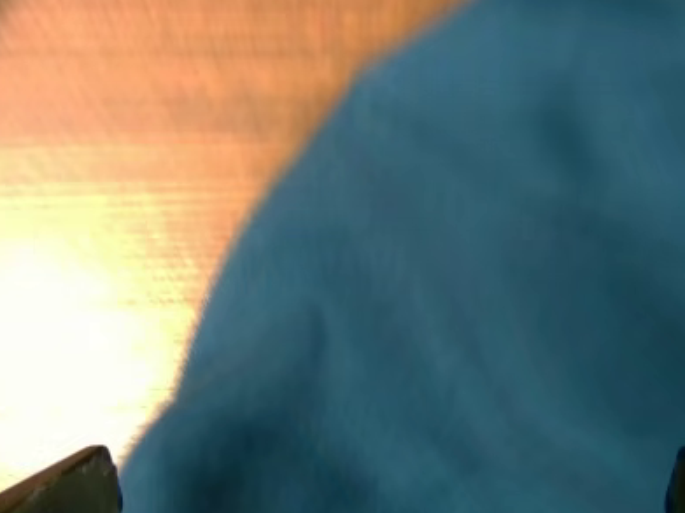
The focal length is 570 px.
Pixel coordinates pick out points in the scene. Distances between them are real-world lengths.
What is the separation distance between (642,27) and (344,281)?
130 millimetres

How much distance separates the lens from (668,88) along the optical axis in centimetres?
17.8

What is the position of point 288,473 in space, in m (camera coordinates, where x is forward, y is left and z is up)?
(0.157, 0.015, -0.060)

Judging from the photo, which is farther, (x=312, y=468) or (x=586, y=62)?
(x=586, y=62)

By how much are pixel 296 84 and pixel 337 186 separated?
3.5 cm

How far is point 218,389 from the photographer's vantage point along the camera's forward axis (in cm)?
16.2

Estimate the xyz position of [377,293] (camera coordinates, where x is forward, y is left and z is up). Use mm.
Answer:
(167, -11, -11)

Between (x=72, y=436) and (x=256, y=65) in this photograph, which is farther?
(x=256, y=65)

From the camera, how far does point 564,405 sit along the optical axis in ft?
0.52

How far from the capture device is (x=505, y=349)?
0.16m

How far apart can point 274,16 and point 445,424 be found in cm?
13.7

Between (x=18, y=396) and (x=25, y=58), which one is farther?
(x=25, y=58)

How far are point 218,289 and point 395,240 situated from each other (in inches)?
2.10

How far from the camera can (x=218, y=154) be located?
17.7 centimetres

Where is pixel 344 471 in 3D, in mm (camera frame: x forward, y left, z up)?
(157, -1, -60)

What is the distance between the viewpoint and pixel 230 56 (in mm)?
183

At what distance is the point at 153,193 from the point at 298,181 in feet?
0.14

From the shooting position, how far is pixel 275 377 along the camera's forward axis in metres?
0.16

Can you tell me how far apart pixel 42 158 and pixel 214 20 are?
0.220ft

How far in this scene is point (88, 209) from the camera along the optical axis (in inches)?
6.86

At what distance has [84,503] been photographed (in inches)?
3.48
